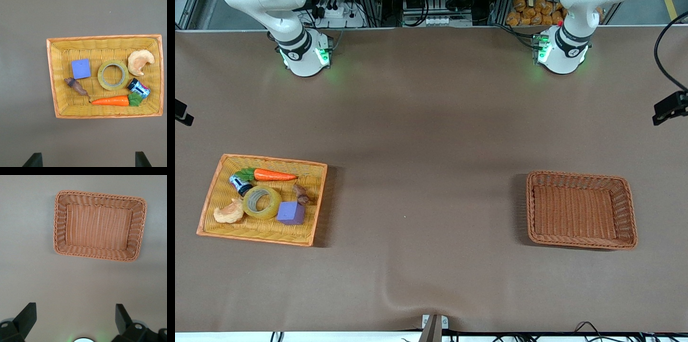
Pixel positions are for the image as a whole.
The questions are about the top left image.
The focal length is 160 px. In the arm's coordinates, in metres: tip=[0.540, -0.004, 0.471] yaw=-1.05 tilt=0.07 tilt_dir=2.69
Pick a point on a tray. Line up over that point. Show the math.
Tray: at (103, 38)
Where the gripper would land: (102, 93)
Offset right in the image ≈ 0.006 m
Offset up in the image ≈ 0.197 m
Image right, in the arm's axes = (cos(yaw), sin(yaw)) = (cos(-1.05), sin(-1.05)) = (0.498, -0.867)
Image up, in the arm's axes = (-sin(yaw), cos(yaw)) = (0.867, 0.498)
Move = offset right × image right + offset up × image up = 0.006 × (0.498, -0.867) + 0.197 × (0.867, 0.498) = (0.174, 0.093) m
New position = tip + move = (0.540, -0.004) + (0.174, 0.093) = (0.714, 0.089) m
Distance to move = √(0.174² + 0.093²) = 0.197 m
Lined up to begin with (within 0.02 m)? 0.197 ≥ 0.02, so no
